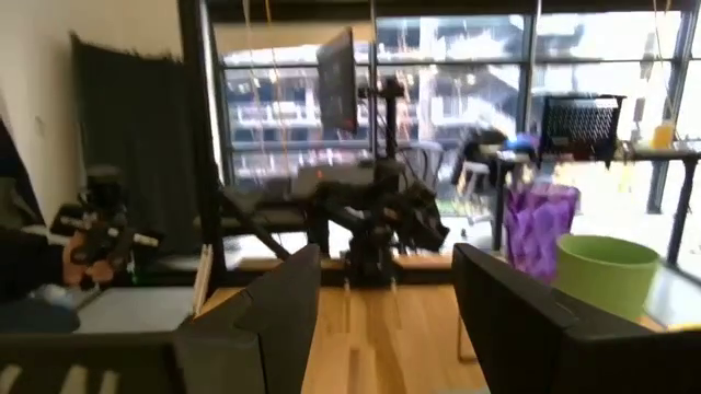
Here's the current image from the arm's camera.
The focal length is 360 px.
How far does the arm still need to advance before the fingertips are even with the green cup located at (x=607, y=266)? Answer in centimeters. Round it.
18 centimeters

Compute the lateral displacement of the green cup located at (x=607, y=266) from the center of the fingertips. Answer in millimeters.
216 millimeters to the right

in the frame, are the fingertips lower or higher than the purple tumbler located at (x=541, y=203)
lower

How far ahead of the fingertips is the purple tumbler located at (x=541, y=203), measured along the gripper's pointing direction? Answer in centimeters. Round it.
33 centimeters

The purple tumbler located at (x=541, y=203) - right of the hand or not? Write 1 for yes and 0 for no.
1

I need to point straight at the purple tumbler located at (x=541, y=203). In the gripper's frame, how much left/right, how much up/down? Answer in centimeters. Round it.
22 centimeters to the right; 11 centimeters down

